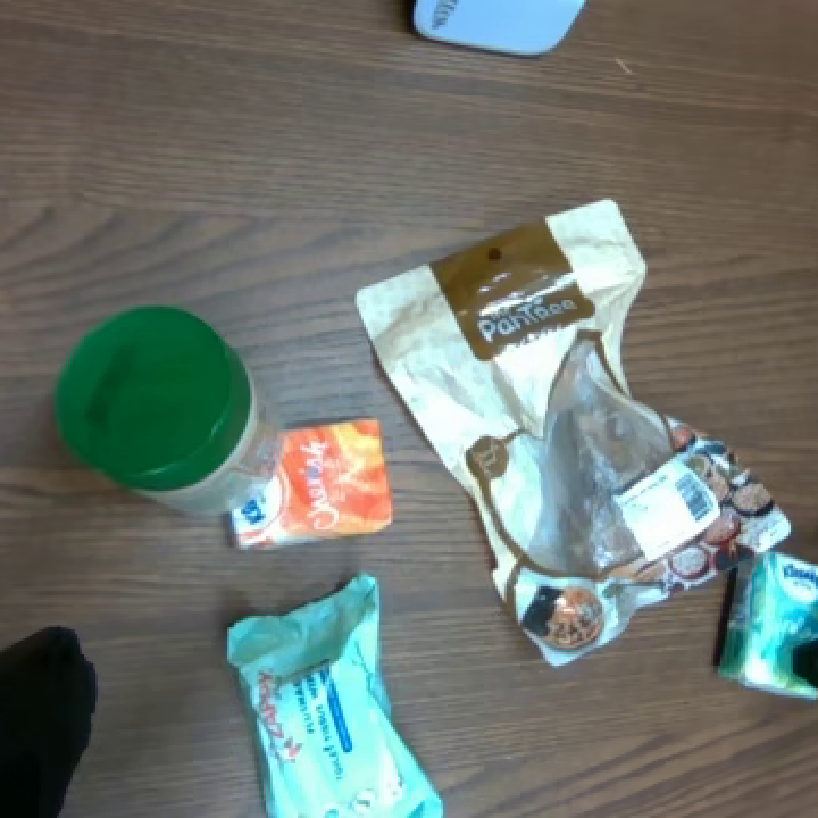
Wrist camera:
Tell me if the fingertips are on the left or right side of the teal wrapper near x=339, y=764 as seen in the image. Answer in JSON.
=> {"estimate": "right"}
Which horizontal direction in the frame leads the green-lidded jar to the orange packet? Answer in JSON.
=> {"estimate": "right"}
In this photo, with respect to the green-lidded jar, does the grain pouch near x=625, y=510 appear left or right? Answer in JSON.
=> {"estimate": "right"}
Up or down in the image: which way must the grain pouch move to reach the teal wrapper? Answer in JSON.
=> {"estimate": "down"}
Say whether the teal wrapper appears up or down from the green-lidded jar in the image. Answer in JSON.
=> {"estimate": "down"}
